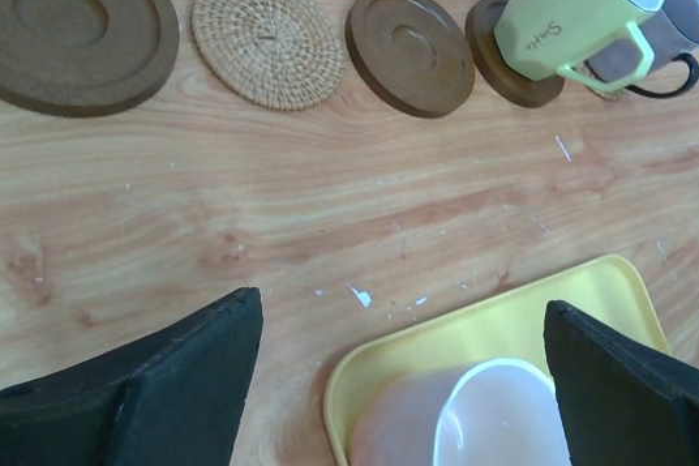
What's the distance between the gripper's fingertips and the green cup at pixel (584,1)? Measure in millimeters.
306 millimeters
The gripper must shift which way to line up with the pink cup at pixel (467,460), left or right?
right
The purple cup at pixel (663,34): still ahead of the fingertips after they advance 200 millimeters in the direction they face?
yes
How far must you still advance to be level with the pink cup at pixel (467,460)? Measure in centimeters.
1.0 centimeters
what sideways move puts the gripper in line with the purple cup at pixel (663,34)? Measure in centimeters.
right by 22.2 centimeters
